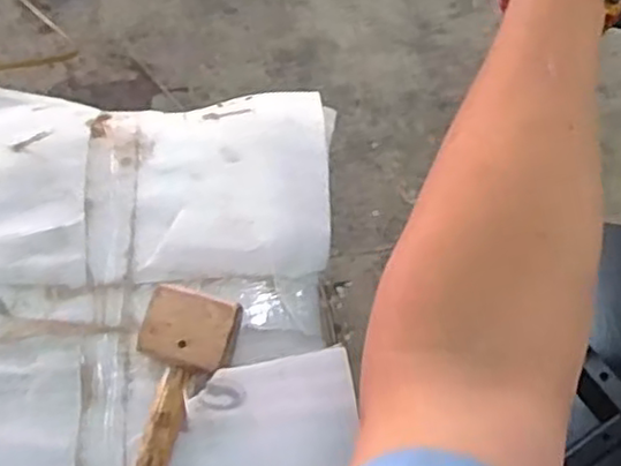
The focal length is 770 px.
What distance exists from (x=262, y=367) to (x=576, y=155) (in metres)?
0.346

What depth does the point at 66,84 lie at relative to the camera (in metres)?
1.696

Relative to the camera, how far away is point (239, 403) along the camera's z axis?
627 mm

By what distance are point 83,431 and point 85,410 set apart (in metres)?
0.019

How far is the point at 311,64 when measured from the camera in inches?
67.27

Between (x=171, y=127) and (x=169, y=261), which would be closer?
(x=169, y=261)

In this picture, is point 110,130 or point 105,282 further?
point 110,130

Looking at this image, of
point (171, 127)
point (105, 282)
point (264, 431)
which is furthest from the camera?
point (171, 127)

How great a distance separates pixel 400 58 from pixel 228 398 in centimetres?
113.0

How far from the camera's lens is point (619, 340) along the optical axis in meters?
0.855

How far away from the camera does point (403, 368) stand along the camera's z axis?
28.8cm

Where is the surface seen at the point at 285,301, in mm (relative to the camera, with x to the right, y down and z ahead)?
(-24, 67, 735)

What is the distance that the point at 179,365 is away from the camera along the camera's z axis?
0.667 m

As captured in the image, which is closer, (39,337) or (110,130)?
(39,337)

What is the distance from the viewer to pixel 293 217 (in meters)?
0.777

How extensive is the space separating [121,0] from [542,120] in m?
1.628

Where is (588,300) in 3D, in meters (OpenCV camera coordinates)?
(0.118, 0.029, 0.323)

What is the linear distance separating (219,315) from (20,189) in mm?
266

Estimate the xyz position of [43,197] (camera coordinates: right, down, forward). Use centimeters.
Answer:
(-26.5, -3.4, 77.3)

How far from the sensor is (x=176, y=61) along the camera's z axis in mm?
1692

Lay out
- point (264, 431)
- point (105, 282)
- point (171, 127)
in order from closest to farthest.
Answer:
1. point (264, 431)
2. point (105, 282)
3. point (171, 127)

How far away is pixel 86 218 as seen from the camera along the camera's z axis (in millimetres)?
756

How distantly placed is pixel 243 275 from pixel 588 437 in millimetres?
387
